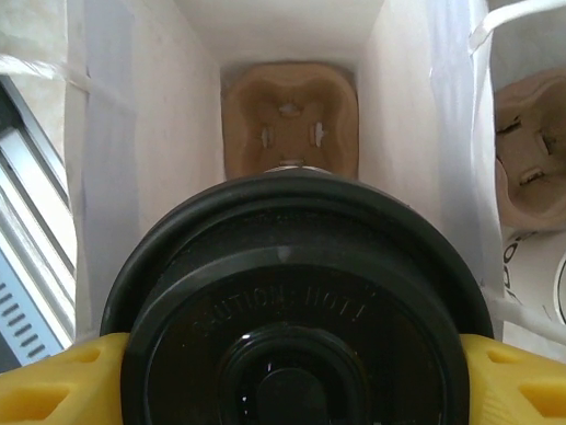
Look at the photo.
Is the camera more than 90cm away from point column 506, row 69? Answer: no
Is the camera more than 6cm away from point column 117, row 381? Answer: yes
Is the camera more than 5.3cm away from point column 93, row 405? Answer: yes
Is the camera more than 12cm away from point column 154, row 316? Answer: no
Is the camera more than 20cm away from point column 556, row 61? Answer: yes
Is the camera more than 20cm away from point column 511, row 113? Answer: yes
